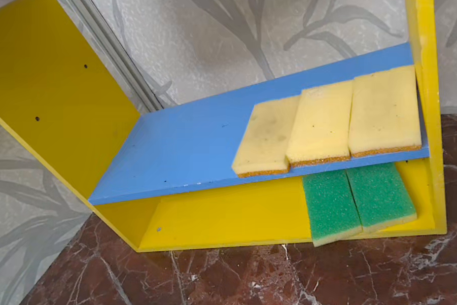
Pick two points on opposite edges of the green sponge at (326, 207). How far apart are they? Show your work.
Actual span ≈ 6.6 cm
Edges: (308, 211), (354, 202)
Span in the image = √((354 - 308)² + (211 - 202)²) = 47 px
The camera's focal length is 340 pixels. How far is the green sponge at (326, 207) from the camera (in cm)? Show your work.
Depth = focal length × actual span / span in the image = 340 × 6.6 / 47 = 47.7 cm
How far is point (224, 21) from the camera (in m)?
0.681
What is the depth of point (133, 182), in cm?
52.1
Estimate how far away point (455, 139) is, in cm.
52.0
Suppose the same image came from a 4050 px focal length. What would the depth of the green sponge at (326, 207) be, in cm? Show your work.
Depth = focal length × actual span / span in the image = 4050 × 6.6 / 47 = 568.7 cm
